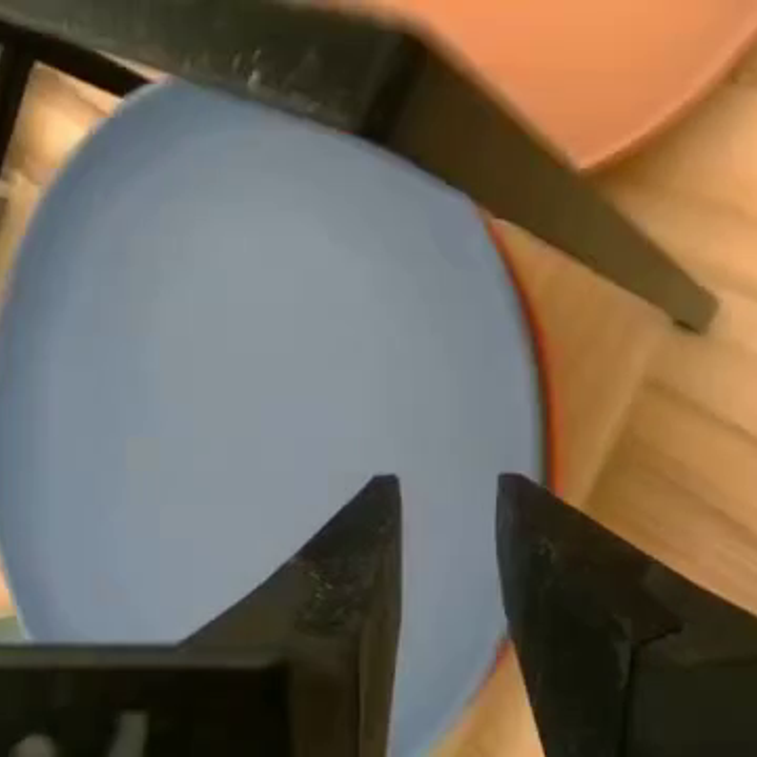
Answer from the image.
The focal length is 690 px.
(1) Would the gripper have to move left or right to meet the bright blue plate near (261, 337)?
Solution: left
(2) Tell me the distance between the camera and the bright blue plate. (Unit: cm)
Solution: 20.5
